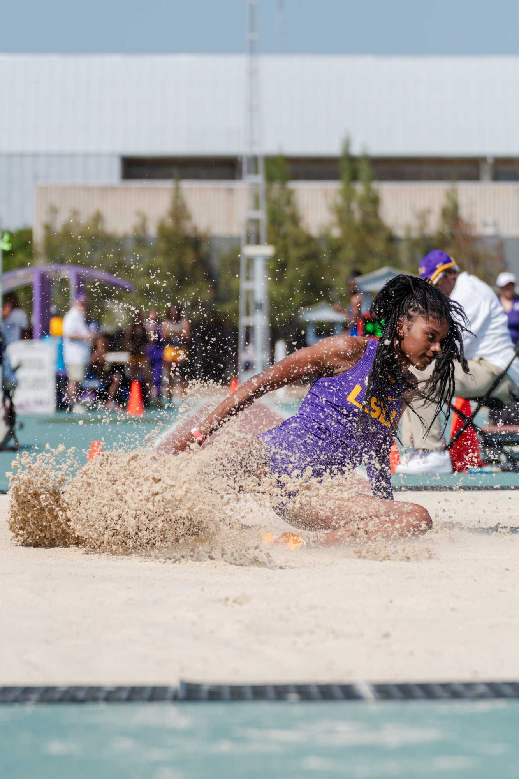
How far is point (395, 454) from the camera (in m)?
9.71
